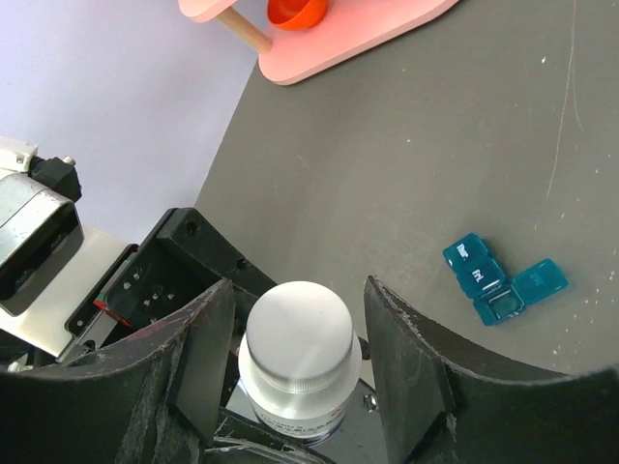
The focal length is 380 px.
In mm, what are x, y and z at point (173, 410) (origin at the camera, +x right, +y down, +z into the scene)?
(-29, 37, 79)

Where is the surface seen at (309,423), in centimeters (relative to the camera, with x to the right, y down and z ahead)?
(0.0, 7.5, 15.0)

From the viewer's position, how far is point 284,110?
64.9 centimetres

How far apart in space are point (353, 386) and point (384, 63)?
19.41 inches

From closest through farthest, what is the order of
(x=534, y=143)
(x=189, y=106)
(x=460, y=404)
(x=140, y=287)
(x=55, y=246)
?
(x=460, y=404) → (x=55, y=246) → (x=140, y=287) → (x=534, y=143) → (x=189, y=106)

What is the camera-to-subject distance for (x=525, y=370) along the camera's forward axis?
2.66 inches

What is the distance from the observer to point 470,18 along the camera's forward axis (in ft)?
1.508

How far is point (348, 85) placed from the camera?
1.854ft

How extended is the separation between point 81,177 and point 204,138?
23.9 cm

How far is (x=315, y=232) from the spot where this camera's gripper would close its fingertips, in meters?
0.395

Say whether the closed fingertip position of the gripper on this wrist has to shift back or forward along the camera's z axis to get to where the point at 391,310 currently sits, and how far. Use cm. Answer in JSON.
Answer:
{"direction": "back", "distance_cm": 4.0}

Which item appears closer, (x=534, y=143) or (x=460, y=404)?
(x=460, y=404)

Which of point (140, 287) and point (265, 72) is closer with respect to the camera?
point (140, 287)

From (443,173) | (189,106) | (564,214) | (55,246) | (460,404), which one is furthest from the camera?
(189,106)

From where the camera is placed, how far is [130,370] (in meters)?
0.064

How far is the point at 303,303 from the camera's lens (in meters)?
0.141

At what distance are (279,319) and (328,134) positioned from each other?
1.545ft

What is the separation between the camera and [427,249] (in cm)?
43.0

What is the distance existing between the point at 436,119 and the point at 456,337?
0.422 m

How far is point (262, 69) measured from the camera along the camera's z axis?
67.1cm

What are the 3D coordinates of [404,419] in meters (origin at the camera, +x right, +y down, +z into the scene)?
(0.023, 0.045, 0.092)

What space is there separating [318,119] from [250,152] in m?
0.159

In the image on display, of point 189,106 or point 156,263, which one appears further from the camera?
point 189,106

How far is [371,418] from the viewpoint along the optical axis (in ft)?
1.390

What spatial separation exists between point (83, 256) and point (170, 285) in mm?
41

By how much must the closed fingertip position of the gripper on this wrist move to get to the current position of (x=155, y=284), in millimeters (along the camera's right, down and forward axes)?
(-71, 4, 35)

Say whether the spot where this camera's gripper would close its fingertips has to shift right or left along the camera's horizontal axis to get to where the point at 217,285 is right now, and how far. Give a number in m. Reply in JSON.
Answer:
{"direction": "left", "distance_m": 0.028}
